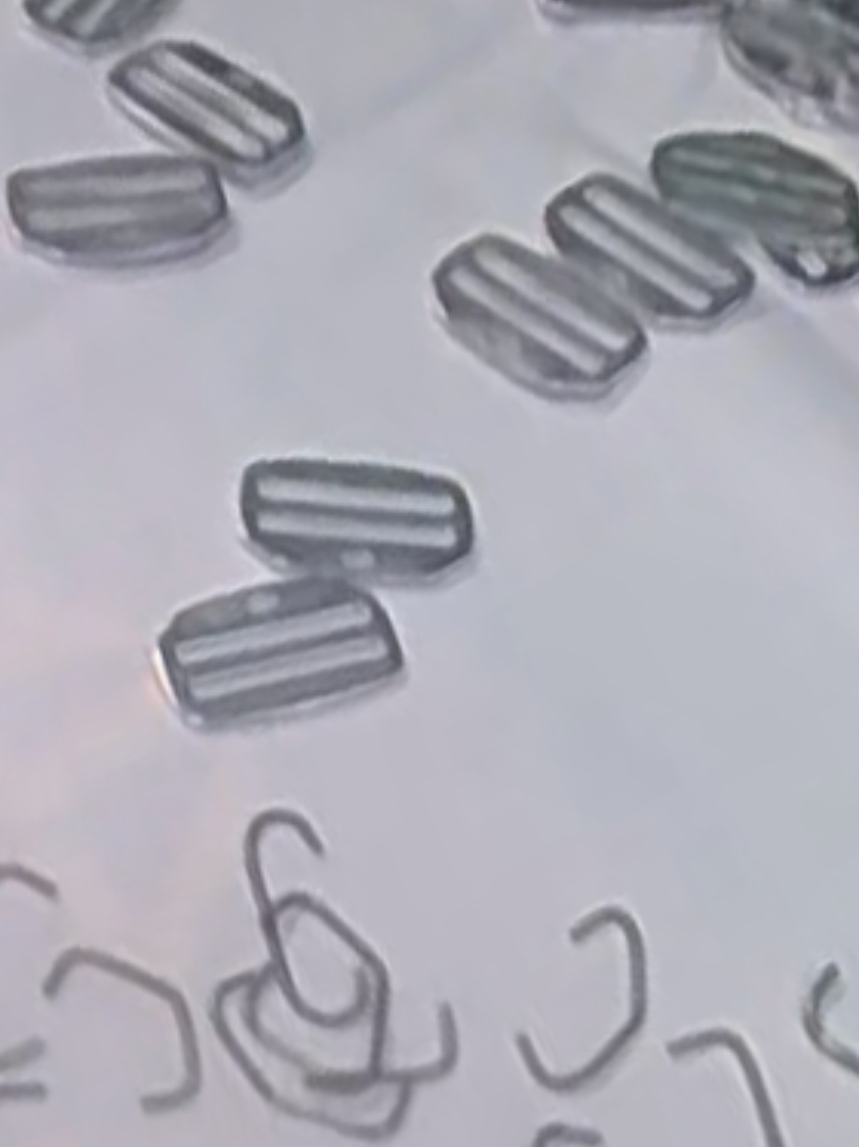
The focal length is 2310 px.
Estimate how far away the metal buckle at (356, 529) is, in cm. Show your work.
Endpoints: (239, 511), (474, 531)
Real span ≈ 4.7 cm
Span in pixels = √((474 - 239)² + (531 - 511)²) = 236 px
Distance = focal length × real span / span in pixels = 2310 × 4.7 / 236 = 46.0 cm
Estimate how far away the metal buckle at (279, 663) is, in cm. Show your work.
Endpoints: (163, 681), (388, 617)
Real span ≈ 4.5 cm
Span in pixels = √((388 - 163)² + (681 - 617)²) = 234 px
Distance = focal length × real span / span in pixels = 2310 × 4.5 / 234 = 44.4 cm
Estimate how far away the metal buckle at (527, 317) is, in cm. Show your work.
Endpoints: (445, 256), (619, 383)
Real span ≈ 4.5 cm
Span in pixels = √((619 - 445)² + (383 - 256)²) = 215 px
Distance = focal length × real span / span in pixels = 2310 × 4.5 / 215 = 48.3 cm
